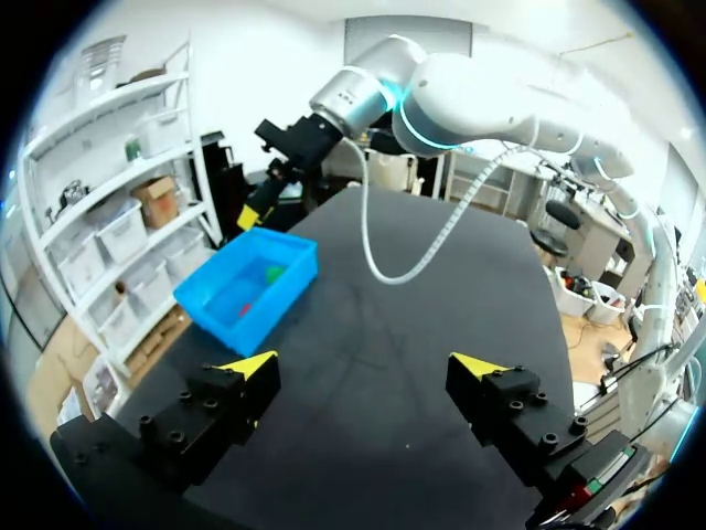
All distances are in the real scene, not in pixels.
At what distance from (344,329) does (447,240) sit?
14.81 inches

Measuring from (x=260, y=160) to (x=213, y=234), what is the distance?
41.90 inches

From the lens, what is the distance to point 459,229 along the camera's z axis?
63.5 centimetres

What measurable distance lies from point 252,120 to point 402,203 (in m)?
1.91

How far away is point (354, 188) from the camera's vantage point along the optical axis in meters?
0.85

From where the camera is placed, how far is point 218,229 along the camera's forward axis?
1.34 meters

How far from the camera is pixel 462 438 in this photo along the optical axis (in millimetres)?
214

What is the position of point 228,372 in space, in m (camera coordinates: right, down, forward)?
(-0.051, 0.039, 0.072)

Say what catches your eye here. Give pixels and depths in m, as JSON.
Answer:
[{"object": "box", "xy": [289, 285], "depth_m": 0.363}]

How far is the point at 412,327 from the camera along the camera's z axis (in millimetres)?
359

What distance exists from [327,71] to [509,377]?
3482 millimetres

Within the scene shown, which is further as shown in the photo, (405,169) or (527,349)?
(405,169)

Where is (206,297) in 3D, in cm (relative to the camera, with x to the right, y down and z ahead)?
(-29.0, 5.1, 36.1)

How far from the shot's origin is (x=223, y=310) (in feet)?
1.17

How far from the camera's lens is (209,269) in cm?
35.8

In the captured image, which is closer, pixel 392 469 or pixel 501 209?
pixel 392 469

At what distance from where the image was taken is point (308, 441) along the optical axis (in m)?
0.21

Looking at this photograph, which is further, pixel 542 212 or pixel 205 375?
pixel 542 212
